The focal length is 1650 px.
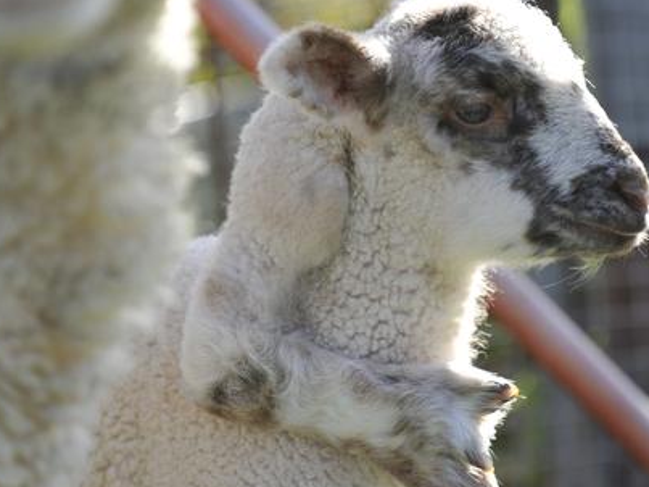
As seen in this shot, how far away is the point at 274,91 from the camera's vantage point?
255 cm

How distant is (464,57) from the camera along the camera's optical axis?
2682 millimetres

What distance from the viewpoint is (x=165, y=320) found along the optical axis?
9.20 ft

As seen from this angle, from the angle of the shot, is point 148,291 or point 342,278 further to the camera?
point 342,278

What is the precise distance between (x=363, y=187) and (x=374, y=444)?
17.5 inches

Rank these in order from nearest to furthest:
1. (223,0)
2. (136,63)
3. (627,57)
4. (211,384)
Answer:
(136,63), (211,384), (223,0), (627,57)

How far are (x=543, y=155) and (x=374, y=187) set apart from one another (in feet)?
0.92

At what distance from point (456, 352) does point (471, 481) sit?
0.33 metres

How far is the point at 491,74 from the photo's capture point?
2680 mm

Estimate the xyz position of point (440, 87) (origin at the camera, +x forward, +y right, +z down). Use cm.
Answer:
(269, 19, -25)

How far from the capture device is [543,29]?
2.78 meters

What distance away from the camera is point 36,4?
1590 mm

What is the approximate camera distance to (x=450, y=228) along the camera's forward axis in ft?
8.82

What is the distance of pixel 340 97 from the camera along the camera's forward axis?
2.63 m

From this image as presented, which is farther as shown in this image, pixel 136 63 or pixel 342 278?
pixel 342 278

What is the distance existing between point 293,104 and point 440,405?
56 centimetres

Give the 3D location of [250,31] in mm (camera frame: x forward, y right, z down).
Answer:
(3161, -142, -407)

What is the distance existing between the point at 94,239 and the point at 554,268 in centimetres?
308

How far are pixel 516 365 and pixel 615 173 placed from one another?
125 inches

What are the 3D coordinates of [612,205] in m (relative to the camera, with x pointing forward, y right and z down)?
(2.66, 0.47, -0.06)

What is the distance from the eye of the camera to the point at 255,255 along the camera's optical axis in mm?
2633

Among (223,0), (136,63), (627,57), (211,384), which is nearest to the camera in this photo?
(136,63)
